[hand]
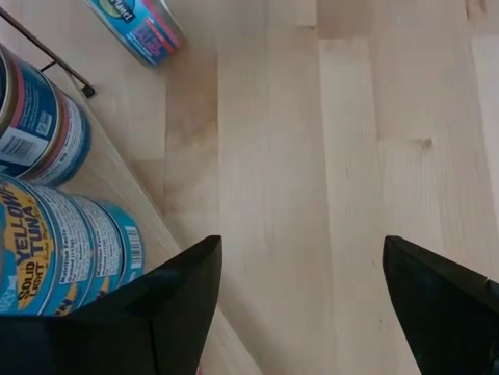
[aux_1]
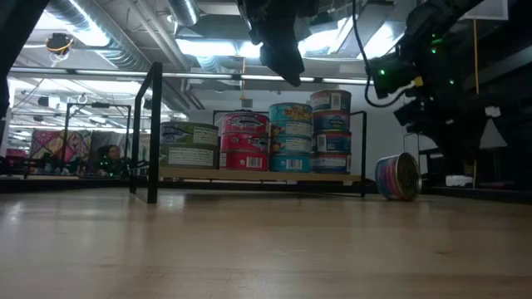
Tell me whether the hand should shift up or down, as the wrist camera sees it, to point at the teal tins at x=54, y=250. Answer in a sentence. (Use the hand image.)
The gripper, to aim squarely at the teal tins at x=54, y=250, must move in the image down.
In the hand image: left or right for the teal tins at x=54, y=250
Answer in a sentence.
To center on the teal tins at x=54, y=250, the arm must translate left.
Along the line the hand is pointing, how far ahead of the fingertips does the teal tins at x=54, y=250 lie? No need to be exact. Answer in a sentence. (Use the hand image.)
Along the tool axis, the teal tins at x=54, y=250 sits beyond the tool tip by 0.03 metres.
